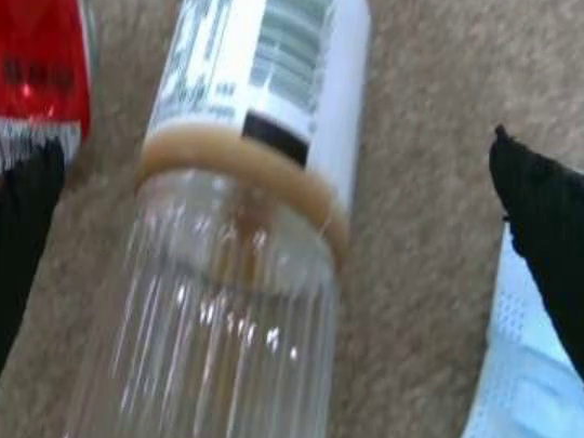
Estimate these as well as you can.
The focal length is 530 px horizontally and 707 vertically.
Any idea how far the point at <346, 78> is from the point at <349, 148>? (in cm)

1.2 centimeters

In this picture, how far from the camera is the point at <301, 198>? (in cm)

10.6 centimeters

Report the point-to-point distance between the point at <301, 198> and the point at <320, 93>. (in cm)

1.9 centimeters

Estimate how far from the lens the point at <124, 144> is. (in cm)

16.3 centimeters

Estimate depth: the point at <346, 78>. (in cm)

12.1 centimeters

